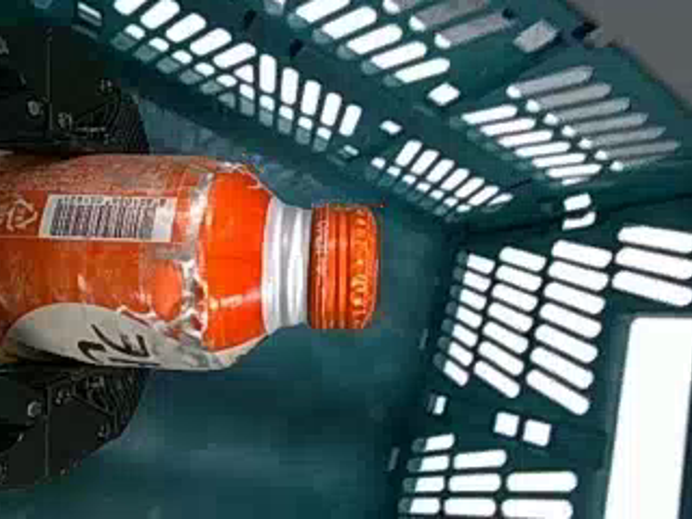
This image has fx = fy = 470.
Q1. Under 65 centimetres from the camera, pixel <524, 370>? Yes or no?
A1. Yes

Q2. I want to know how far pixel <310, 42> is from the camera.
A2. 22.1 centimetres

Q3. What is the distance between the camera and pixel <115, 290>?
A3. 12.6 centimetres

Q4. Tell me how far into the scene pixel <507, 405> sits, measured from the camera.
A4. 28.8 centimetres

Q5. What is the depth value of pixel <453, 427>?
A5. 31.7 centimetres

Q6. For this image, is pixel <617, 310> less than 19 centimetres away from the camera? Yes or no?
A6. No

